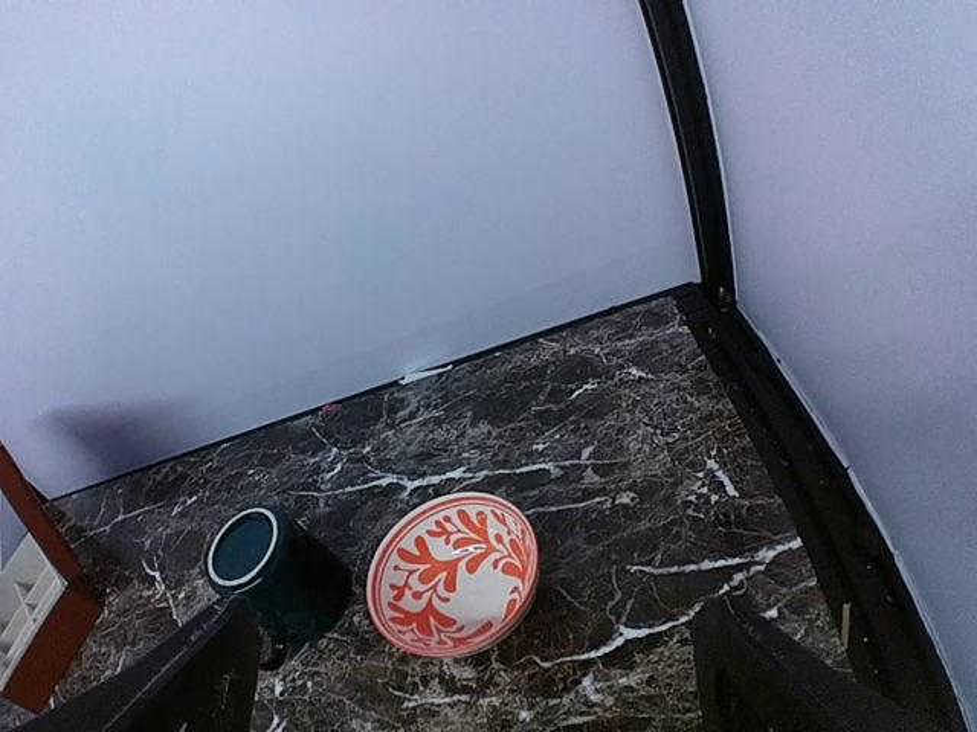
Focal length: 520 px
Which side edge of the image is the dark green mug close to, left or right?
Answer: left
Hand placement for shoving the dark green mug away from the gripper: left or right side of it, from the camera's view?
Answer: right
